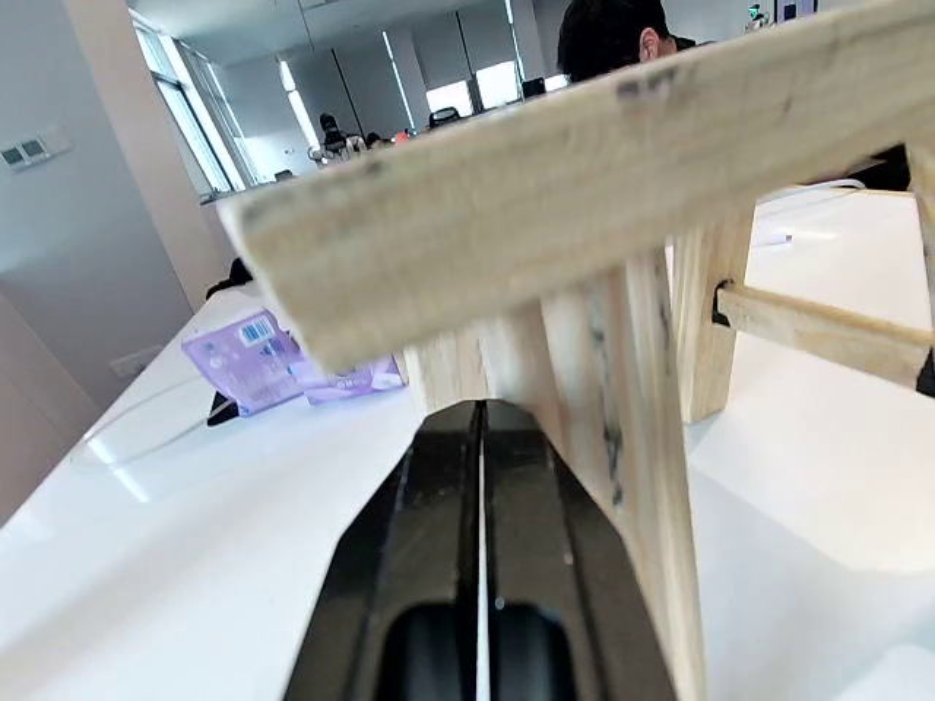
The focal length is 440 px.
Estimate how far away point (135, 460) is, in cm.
51.9
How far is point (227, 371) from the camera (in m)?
0.50
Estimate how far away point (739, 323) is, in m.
0.23
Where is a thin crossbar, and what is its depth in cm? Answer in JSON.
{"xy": [820, 327], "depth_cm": 18.3}
